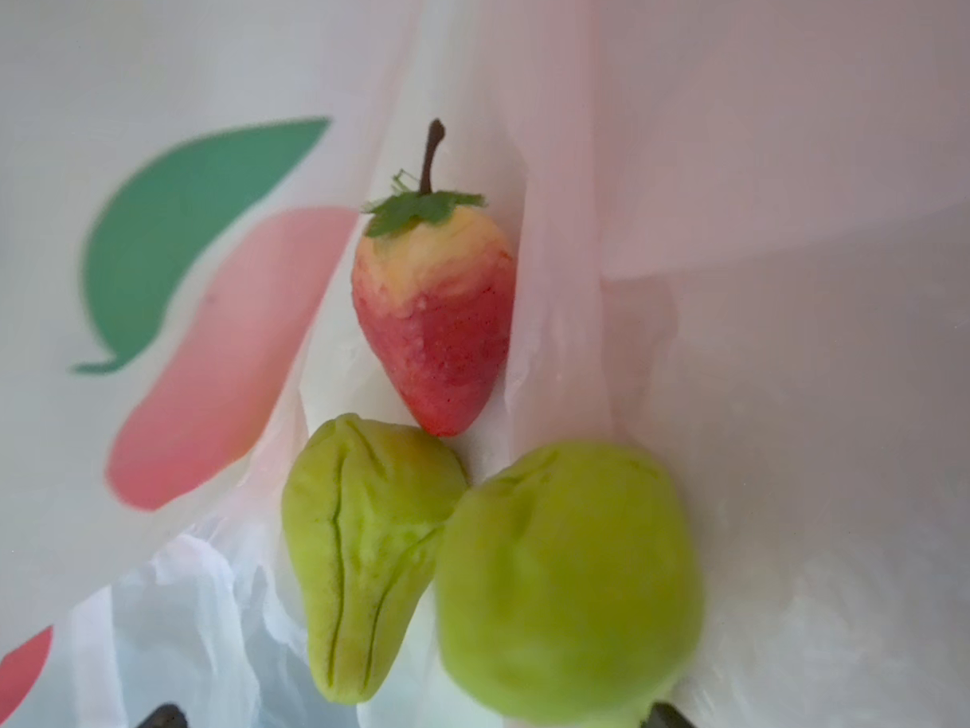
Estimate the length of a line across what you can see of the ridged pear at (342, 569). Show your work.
Real size ~ 8.1 cm
Edges: (307, 657), (402, 425)
Size in pixels = sqrt((402 - 307)**2 + (657 - 425)**2) = 251 px
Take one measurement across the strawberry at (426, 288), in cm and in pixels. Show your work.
Real size ~ 4.7 cm
Edges: (360, 327), (509, 241)
Size in pixels = sqrt((509 - 360)**2 + (327 - 241)**2) = 172 px
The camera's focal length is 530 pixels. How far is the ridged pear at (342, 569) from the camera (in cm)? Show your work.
Distance from the camera = focal length * real size / size in pixels = 530 * 8.1 / 251 = 17.1 cm
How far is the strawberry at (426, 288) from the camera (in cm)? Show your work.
Distance from the camera = focal length * real size / size in pixels = 530 * 4.7 / 172 = 14.5 cm
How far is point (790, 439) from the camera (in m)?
0.115
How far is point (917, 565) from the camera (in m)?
0.102
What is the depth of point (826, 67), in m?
0.102
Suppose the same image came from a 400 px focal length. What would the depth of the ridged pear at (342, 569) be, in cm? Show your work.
Distance from the camera = focal length * real size / size in pixels = 400 * 8.1 / 251 = 12.9 cm
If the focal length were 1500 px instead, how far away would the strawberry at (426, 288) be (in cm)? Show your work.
Distance from the camera = focal length * real size / size in pixels = 1500 * 4.7 / 172 = 41.0 cm
